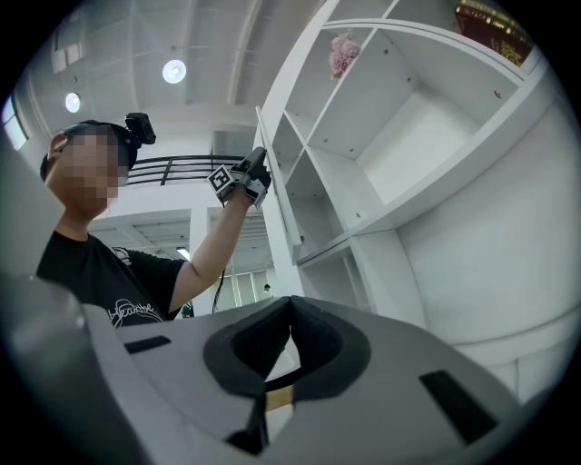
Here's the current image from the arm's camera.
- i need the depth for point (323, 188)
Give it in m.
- Point (323, 188) sits about 0.632 m away.
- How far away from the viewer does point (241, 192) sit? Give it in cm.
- That's 36.2 cm.
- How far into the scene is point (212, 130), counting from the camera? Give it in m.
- Roughly 2.741 m.
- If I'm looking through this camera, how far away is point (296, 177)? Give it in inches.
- Looks like 20.6 in.
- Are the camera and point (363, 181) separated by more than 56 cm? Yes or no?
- no
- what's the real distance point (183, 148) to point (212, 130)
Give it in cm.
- Around 89.7 cm, point to point.
